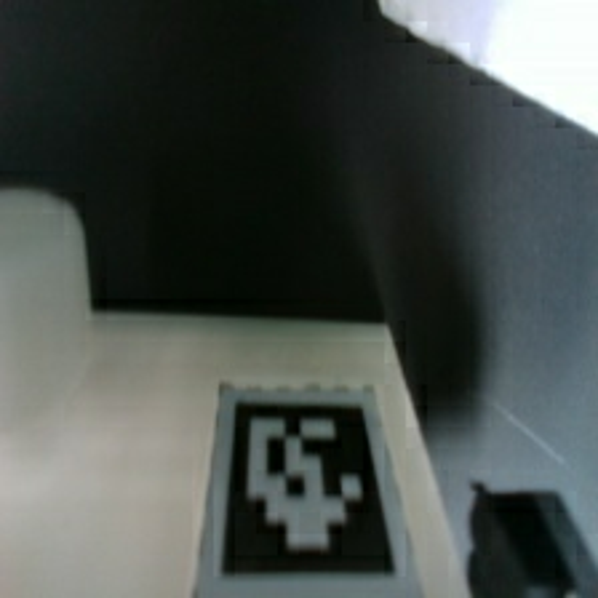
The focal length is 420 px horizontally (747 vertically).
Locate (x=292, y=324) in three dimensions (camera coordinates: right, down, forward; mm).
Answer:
(-2, 3, 77)

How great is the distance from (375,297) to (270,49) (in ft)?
0.102

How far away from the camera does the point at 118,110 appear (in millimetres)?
68

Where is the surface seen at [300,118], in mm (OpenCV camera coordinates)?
(0, -16, 70)

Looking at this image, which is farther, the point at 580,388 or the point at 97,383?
the point at 580,388

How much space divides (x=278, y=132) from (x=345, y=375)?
0.025 m

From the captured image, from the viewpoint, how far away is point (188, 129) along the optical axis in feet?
0.226

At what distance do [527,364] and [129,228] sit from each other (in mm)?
76

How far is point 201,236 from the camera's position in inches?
2.88

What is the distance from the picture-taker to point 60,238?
0.048m

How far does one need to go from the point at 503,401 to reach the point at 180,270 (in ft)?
0.213

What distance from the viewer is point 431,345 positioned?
3.21 inches

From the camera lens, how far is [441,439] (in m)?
0.087

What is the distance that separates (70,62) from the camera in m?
0.066

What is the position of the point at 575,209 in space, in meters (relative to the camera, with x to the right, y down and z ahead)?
(0.049, -0.009, 0.076)

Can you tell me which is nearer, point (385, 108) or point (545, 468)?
point (385, 108)

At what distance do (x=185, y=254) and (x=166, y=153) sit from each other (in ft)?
0.034

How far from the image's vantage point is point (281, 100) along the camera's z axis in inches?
2.71

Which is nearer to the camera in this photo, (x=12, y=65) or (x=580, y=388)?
(x=12, y=65)

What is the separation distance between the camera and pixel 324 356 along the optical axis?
0.072 metres

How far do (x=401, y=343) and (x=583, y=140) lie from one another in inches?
1.44
